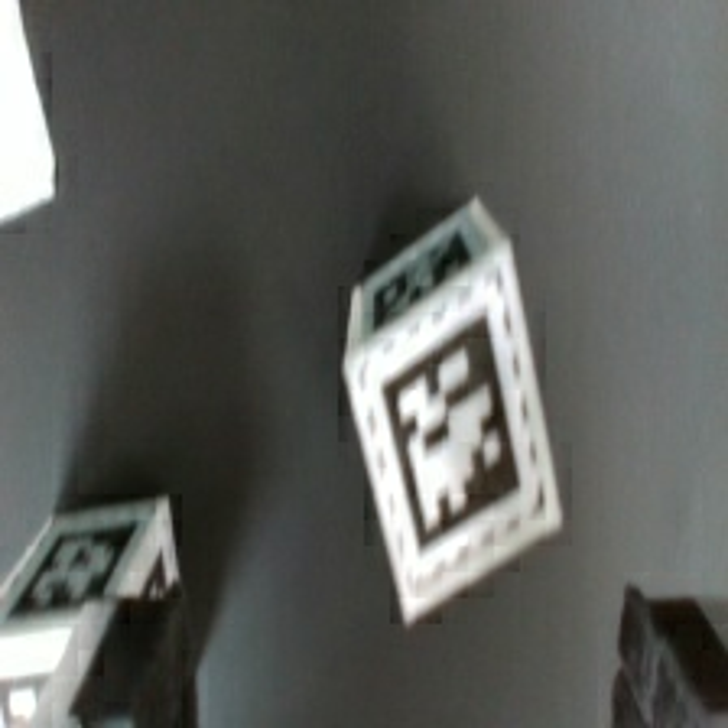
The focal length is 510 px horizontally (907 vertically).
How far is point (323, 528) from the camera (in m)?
0.128
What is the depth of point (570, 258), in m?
0.117
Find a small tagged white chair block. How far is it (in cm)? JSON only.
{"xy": [437, 362], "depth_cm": 9.1}
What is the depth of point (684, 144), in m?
0.112
